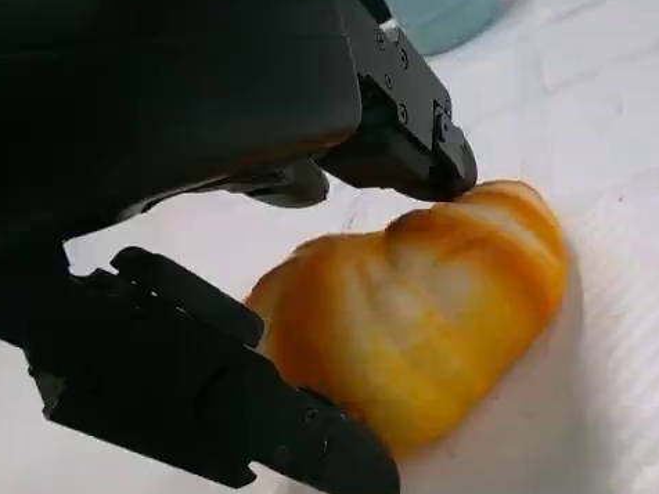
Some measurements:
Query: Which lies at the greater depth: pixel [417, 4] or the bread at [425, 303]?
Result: Pixel [417, 4]
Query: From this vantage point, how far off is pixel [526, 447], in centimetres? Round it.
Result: 13 centimetres
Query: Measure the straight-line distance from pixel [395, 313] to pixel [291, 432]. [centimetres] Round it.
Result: 4 centimetres
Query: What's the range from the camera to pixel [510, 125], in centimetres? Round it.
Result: 27 centimetres
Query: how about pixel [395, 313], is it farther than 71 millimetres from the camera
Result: Yes
